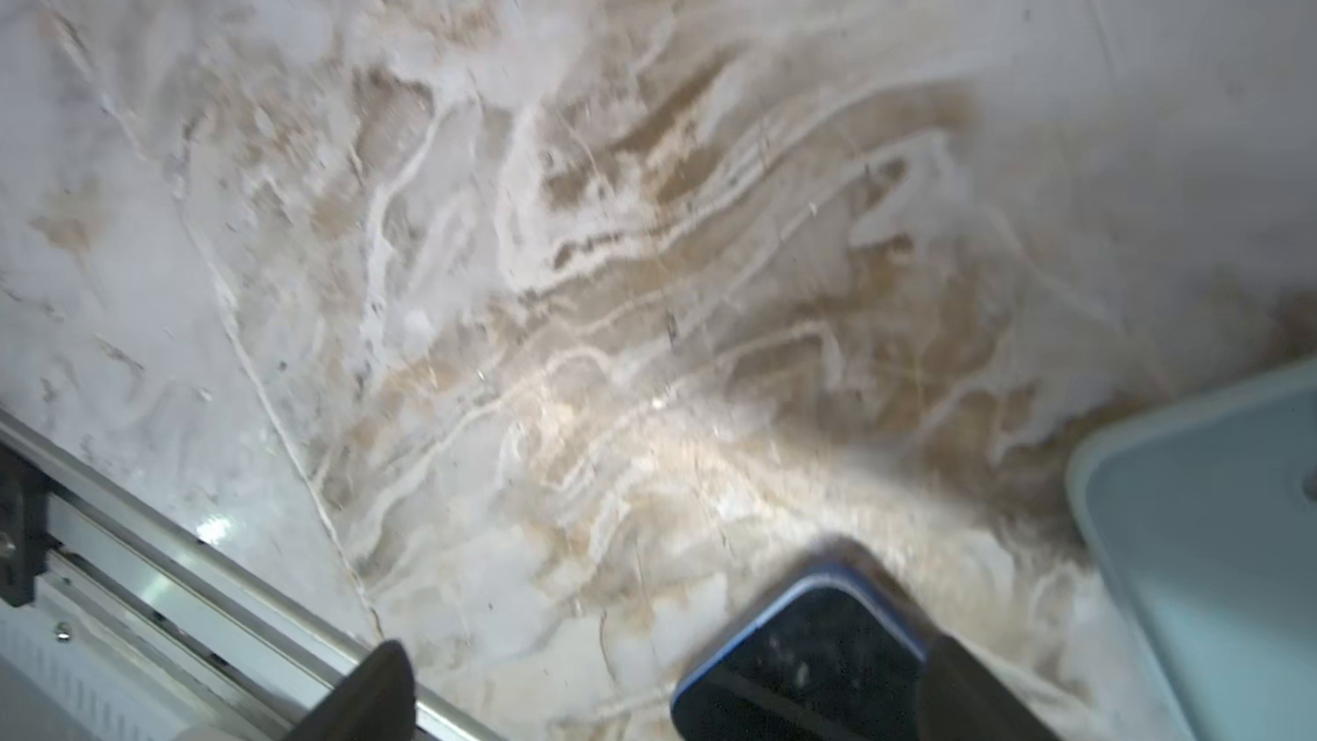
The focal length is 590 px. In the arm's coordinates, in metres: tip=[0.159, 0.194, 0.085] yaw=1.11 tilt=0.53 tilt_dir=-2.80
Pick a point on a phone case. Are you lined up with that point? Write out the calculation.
Phone case: at (1300, 515)
Going straight down, the gripper lands at: (766, 503)
Offset right in the image ≈ 0.111 m
Offset up in the image ≈ 0.013 m (as if seen from straight overhead; perspective puts the point's pixel below the landing spot)
Image right, in the arm's axes = (cos(yaw), sin(yaw)) = (cos(1.11), sin(1.11)) = (0.445, 0.896)
Image up, in the arm's axes = (-sin(yaw), cos(yaw)) = (-0.896, 0.445)
Move = offset right × image right + offset up × image up = 0.111 × (0.445, 0.896) + 0.013 × (-0.896, 0.445) = (0.038, 0.105) m
New position = tip + move = (0.159, 0.194) + (0.038, 0.105) = (0.197, 0.299) m
Length of the move = √(0.038² + 0.105²) = 0.112 m
Lined up (within 0.02 m)? 0.112 ≥ 0.02, so no
